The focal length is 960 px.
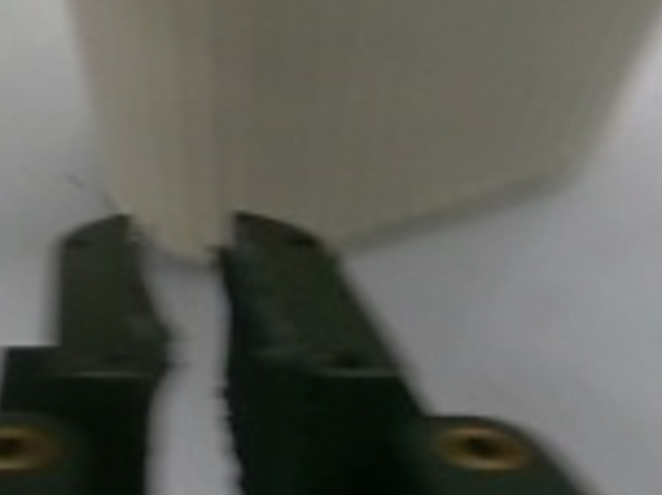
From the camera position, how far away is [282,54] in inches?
5.03

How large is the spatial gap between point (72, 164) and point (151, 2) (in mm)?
70

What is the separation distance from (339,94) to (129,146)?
0.032m

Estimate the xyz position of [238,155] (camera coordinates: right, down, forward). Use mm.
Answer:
(-13, -13, 131)

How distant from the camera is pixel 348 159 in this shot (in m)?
0.142

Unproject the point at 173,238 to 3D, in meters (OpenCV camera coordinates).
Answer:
(-0.027, -0.002, 0.163)

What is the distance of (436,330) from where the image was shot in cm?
17.0

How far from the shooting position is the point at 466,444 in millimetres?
76

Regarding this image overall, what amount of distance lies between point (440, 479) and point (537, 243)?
114mm

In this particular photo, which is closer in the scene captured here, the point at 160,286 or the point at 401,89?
the point at 401,89

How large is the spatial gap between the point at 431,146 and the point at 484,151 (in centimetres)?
1.6

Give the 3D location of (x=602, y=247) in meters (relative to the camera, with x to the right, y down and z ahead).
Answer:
(0.045, 0.000, 0.181)

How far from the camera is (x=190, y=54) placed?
126 millimetres

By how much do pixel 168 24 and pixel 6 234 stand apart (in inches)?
2.76

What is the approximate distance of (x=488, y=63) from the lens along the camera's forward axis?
0.147 metres

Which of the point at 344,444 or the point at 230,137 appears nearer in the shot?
the point at 344,444

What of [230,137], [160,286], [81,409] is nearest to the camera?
[81,409]

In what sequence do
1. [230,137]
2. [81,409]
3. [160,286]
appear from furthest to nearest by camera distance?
[160,286] > [230,137] > [81,409]

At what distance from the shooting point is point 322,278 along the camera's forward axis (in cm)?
9.3

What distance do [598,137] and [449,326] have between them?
4.5 cm

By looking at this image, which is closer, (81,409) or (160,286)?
(81,409)

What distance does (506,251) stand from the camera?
17.9cm

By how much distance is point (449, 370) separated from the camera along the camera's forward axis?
16.7 centimetres
